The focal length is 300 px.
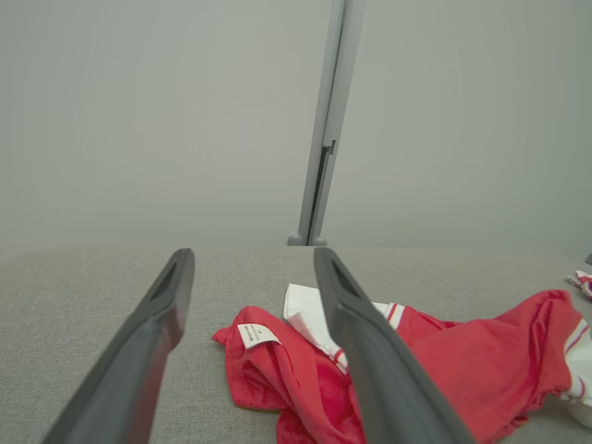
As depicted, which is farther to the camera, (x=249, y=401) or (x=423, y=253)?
(x=423, y=253)

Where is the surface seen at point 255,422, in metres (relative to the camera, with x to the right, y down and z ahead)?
(-0.031, 0.154, 0.221)

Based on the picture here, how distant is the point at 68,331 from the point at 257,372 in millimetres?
200

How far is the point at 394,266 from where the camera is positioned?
485 millimetres

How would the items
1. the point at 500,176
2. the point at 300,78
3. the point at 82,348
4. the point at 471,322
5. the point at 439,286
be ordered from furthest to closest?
the point at 500,176 → the point at 300,78 → the point at 439,286 → the point at 471,322 → the point at 82,348

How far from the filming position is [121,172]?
2.263ft

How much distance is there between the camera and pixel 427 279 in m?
0.453

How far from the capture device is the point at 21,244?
0.700 m

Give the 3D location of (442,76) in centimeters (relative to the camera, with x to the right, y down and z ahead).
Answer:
(33.8, -33.9, 74.9)

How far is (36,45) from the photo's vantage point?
0.553 meters

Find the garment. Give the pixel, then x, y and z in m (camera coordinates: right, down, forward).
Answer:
[458, 364], at (0.130, 0.115, 0.250)

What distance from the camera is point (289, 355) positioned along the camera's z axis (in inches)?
9.13

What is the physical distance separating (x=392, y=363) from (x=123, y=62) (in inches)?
29.90

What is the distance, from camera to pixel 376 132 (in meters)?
0.774

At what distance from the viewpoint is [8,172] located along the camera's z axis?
62.9 centimetres

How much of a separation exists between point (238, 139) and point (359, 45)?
1.097 feet

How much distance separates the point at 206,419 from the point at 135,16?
2.366 ft

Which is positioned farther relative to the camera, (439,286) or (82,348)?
(439,286)
